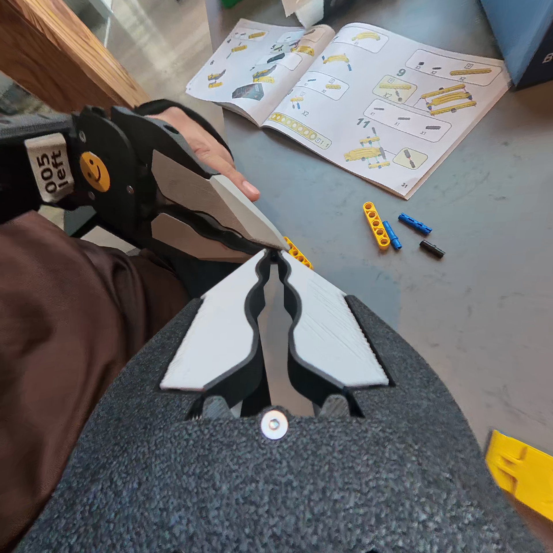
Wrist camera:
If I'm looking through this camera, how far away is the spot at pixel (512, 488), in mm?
It's about 111 mm away.
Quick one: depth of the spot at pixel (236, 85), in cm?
Roughly 28.9 cm.
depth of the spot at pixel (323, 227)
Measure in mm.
The camera is 200 mm from the spot at pixel (323, 227).
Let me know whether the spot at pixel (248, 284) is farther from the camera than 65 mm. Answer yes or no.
yes
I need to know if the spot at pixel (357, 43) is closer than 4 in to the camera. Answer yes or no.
no
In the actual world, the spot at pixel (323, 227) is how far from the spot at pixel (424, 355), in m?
Roughly 0.119 m in a straight line.
